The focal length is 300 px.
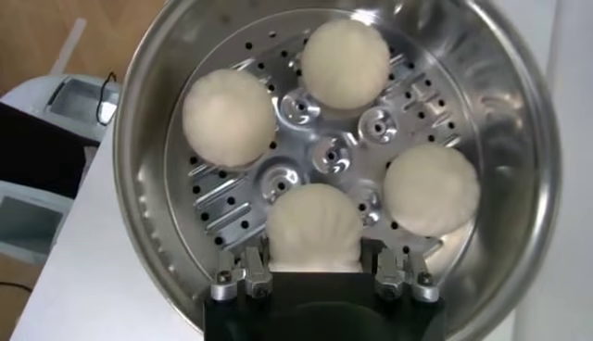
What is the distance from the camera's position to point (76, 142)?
31.92 inches

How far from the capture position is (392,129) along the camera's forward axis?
0.894 feet

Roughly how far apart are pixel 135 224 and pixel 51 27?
4.953 feet

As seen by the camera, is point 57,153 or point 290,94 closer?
point 290,94

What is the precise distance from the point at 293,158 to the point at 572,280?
438 mm

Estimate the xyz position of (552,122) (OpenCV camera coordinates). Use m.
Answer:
(0.171, -0.033, 0.203)

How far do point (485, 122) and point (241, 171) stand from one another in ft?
0.675

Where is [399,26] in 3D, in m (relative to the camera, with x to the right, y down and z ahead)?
(0.092, -0.134, 0.277)

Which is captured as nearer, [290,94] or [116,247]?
[290,94]

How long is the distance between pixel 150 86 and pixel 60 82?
992 millimetres

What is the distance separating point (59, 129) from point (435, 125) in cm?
89.3

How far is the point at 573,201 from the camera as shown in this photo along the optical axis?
0.428 meters

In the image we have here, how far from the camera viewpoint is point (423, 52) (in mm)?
280

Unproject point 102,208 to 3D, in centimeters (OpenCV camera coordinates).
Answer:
(-25.4, 4.8, 38.7)

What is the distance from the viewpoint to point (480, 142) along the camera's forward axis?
253 mm

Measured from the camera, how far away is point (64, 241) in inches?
14.79

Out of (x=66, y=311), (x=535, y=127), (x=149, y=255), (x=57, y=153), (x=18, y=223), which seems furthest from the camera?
(x=18, y=223)

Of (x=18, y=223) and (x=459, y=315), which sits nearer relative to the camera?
(x=459, y=315)

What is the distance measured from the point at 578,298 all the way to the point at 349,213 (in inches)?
16.32

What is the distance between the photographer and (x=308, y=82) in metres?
0.260

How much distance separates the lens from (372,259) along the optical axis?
198 mm

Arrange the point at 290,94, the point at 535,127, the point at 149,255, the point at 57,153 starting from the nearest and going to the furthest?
1. the point at 149,255
2. the point at 535,127
3. the point at 290,94
4. the point at 57,153

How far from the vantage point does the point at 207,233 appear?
0.248 meters
